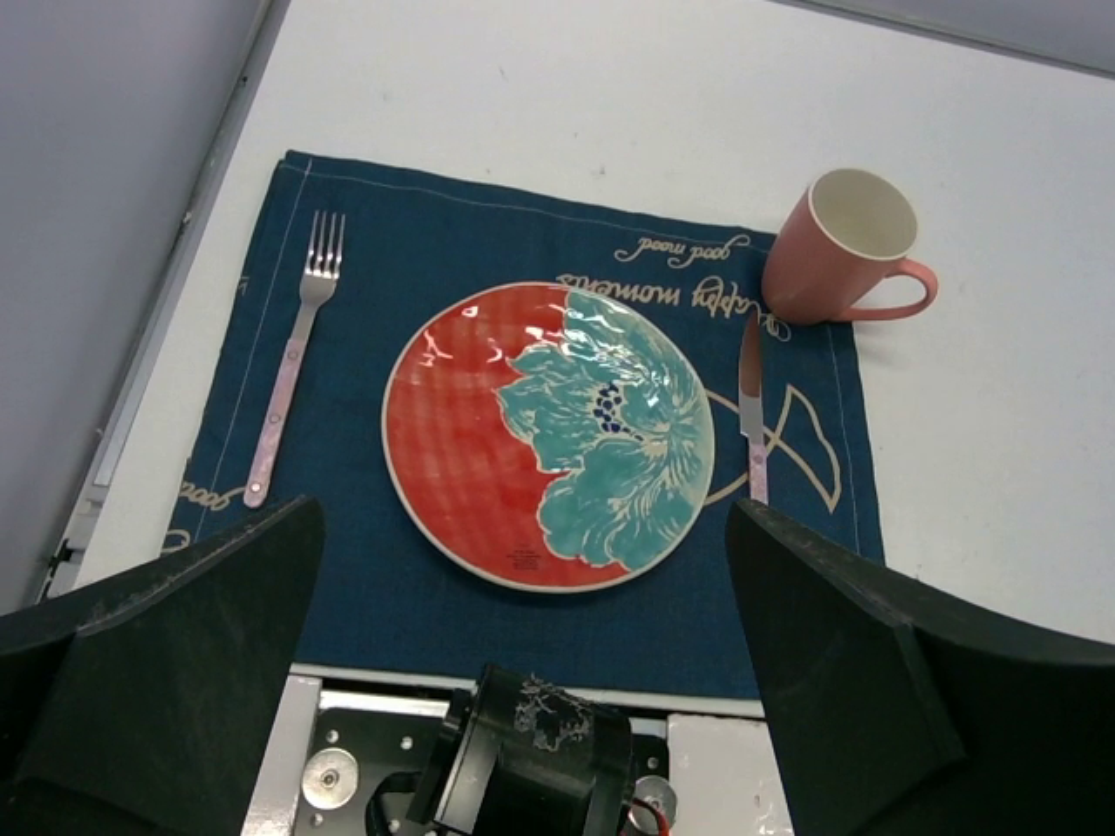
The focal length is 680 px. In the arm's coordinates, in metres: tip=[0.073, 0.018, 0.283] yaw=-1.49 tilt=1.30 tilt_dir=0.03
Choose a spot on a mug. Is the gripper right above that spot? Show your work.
Mug: pixel (842, 260)
Spot straight below the gripper: (465, 643)
Gap right in the picture ≈ 0.231 m
Gap up in the picture ≈ 0.238 m
Picture right, in the arm's axes = (cos(yaw), sin(yaw)) = (cos(-1.49), sin(-1.49)) = (0.081, -0.997)
Picture up, in the arm's axes = (-sin(yaw), cos(yaw)) = (0.997, 0.081)
Move = gap right × picture right + gap up × picture up = 0.231 × (0.081, -0.997) + 0.238 × (0.997, 0.081) = (0.256, -0.211) m
Goal = tip + move = (0.073, 0.018) + (0.256, -0.211) = (0.329, -0.193) m
Length of the move = √(0.256² + (-0.211)²) = 0.332 m
Lined up (within 0.02 m)? 0.332 ≥ 0.02, so no
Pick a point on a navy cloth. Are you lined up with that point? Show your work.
Navy cloth: pixel (431, 239)
Spot straight below the gripper: (465, 643)
Gap right in the picture ≈ -0.041 m
Gap up in the picture ≈ 0.289 m
Picture right, in the arm's axes = (cos(yaw), sin(yaw)) = (cos(-1.49), sin(-1.49)) = (0.081, -0.997)
Picture up, in the arm's axes = (-sin(yaw), cos(yaw)) = (0.997, 0.081)
Move = gap right × picture right + gap up × picture up = -0.041 × (0.081, -0.997) + 0.289 × (0.997, 0.081) = (0.285, 0.064) m
Goal = tip + move = (0.073, 0.018) + (0.285, 0.064) = (0.358, 0.082) m
Length of the move = √(0.285² + 0.064²) = 0.292 m
Lined up (within 0.02 m)? 0.292 ≥ 0.02, so no
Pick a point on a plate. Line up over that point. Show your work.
Plate: pixel (547, 418)
Spot straight below the gripper: (465, 643)
Gap right in the picture ≈ 0.047 m
Gap up in the picture ≈ 0.145 m
Picture right, in the arm's axes = (cos(yaw), sin(yaw)) = (cos(-1.49), sin(-1.49)) = (0.081, -0.997)
Picture up, in the arm's axes = (-sin(yaw), cos(yaw)) = (0.997, 0.081)
Move = gap right × picture right + gap up × picture up = 0.047 × (0.081, -0.997) + 0.145 × (0.997, 0.081) = (0.148, -0.035) m
Goal = tip + move = (0.073, 0.018) + (0.148, -0.035) = (0.221, -0.017) m
Length of the move = √(0.148² + (-0.035)²) = 0.152 m
Already lined up (within 0.02 m)? 0.152 ≥ 0.02, so no
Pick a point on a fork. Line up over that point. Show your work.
Fork: pixel (326, 235)
Spot straight below the gripper: (465, 643)
Gap right in the picture ≈ -0.116 m
Gap up in the picture ≈ 0.283 m
Picture right, in the arm's axes = (cos(yaw), sin(yaw)) = (cos(-1.49), sin(-1.49)) = (0.081, -0.997)
Picture up, in the arm's axes = (-sin(yaw), cos(yaw)) = (0.997, 0.081)
Move = gap right × picture right + gap up × picture up = -0.116 × (0.081, -0.997) + 0.283 × (0.997, 0.081) = (0.273, 0.139) m
Goal = tip + move = (0.073, 0.018) + (0.273, 0.139) = (0.346, 0.157) m
Length of the move = √(0.273² + 0.139²) = 0.306 m
Already lined up (within 0.02 m)? 0.306 ≥ 0.02, so no
